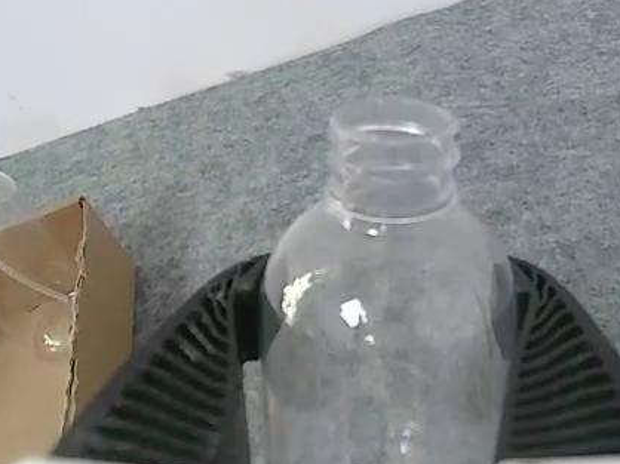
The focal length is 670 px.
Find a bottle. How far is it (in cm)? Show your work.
Position in the image: (389, 301)
Edge pixels: (263, 295), (513, 295)
Size in the image = 513 − 263 = 250 px
Real size ≈ 4.4 cm
Distance = focal length × real size / size in the image = 670 × 4.4 / 250 = 11.8 cm
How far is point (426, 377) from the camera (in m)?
0.11
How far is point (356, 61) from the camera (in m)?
0.44
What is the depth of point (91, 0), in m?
0.41
